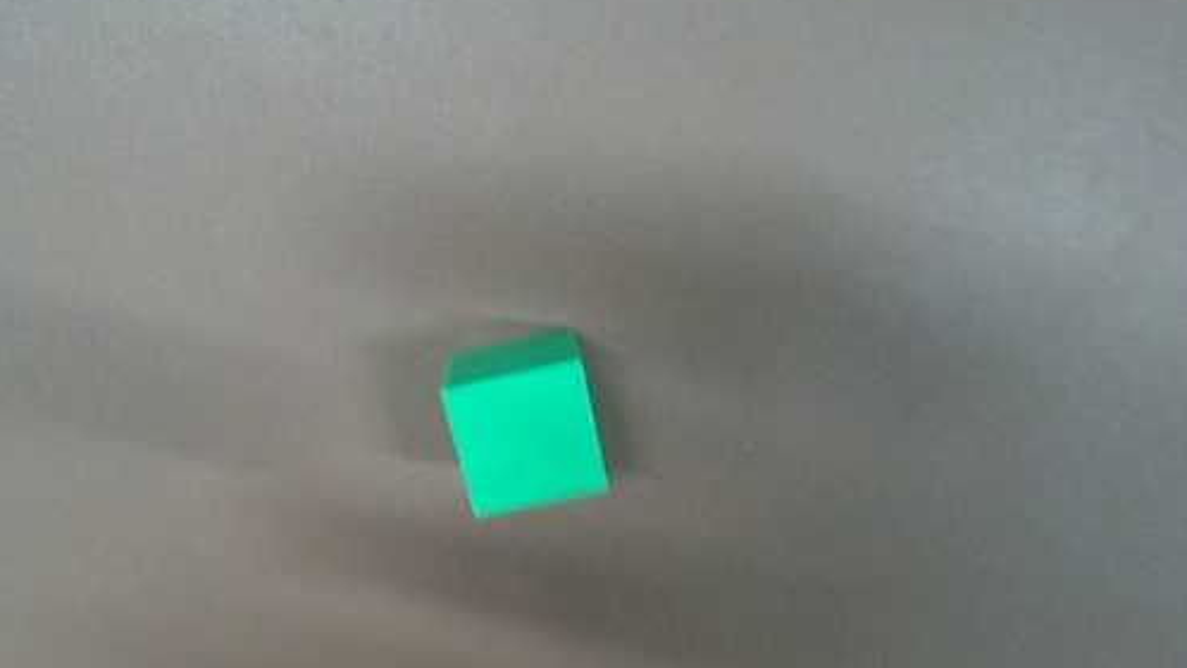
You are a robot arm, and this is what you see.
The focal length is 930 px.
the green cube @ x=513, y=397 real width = 3cm
